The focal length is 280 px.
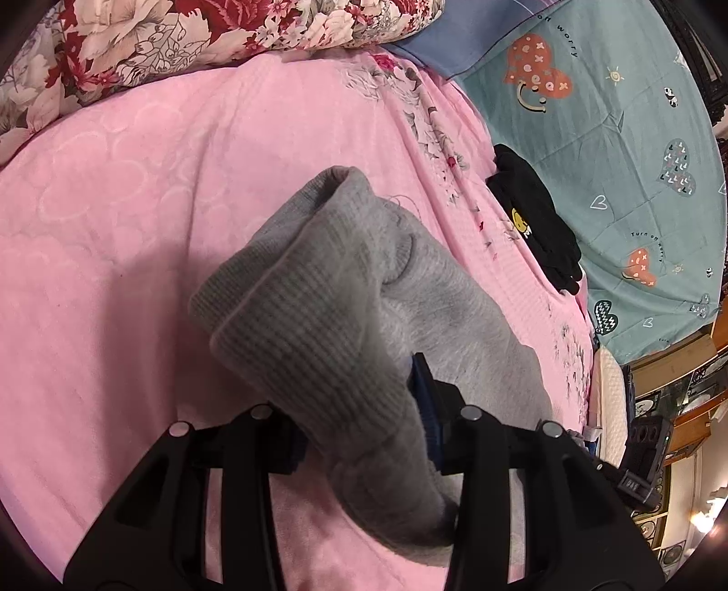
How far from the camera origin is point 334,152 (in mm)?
191

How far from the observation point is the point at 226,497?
4.4 cm

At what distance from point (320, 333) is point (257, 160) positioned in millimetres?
126

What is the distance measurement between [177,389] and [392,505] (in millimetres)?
85

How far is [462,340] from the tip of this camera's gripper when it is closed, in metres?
0.055

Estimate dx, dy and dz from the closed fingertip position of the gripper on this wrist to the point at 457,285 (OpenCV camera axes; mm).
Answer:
(47, -37, 4)

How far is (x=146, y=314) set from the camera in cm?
8.4

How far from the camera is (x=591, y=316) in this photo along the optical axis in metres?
0.631

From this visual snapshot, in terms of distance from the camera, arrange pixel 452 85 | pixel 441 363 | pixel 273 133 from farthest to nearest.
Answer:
pixel 452 85 → pixel 273 133 → pixel 441 363

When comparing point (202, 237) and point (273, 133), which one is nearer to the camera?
point (202, 237)

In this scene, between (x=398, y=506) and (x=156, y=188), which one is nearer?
(x=398, y=506)

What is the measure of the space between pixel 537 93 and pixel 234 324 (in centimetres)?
64.3

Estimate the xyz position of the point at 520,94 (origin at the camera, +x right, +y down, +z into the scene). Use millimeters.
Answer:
(322, -402, 404)

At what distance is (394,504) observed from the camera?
61 millimetres

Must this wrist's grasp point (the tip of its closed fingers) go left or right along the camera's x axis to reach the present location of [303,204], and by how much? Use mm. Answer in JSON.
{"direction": "left", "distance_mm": 25}

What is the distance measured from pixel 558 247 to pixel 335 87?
1.465ft

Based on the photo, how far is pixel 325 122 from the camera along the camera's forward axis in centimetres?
19.7

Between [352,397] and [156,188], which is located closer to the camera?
[352,397]

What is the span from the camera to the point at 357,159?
20.6 centimetres

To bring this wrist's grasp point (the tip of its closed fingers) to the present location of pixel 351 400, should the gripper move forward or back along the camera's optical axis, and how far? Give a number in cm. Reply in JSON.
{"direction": "back", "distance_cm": 5.8}

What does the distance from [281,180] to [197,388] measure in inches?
4.80

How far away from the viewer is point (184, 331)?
9.3 centimetres

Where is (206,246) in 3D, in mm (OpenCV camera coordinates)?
(-71, -19, 112)

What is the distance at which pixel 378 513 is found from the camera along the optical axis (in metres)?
0.062

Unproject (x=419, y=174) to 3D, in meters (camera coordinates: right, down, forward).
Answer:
(0.055, -0.115, 0.260)

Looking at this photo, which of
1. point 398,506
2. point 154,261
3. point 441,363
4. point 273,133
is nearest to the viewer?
point 398,506

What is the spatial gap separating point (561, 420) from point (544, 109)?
23.47 inches
